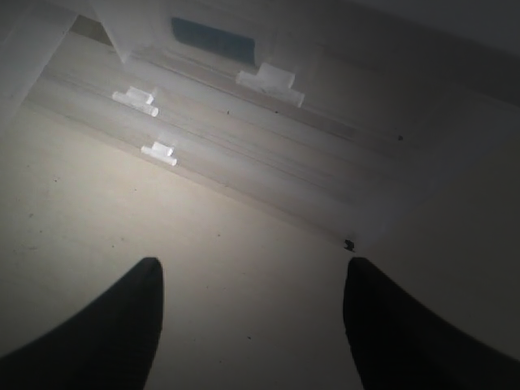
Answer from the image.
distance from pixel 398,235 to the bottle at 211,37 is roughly 23 cm
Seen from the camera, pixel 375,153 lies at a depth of 19 cm.
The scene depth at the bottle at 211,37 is 17 cm.
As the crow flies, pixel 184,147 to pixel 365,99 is 17 cm.
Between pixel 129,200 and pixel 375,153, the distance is 22 cm.
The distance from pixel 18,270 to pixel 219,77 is 24 cm.
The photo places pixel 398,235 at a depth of 32 cm.
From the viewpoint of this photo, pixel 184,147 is 30 cm away.
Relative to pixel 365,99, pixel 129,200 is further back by 18 cm.
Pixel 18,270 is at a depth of 32 cm.
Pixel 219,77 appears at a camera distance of 19 cm.
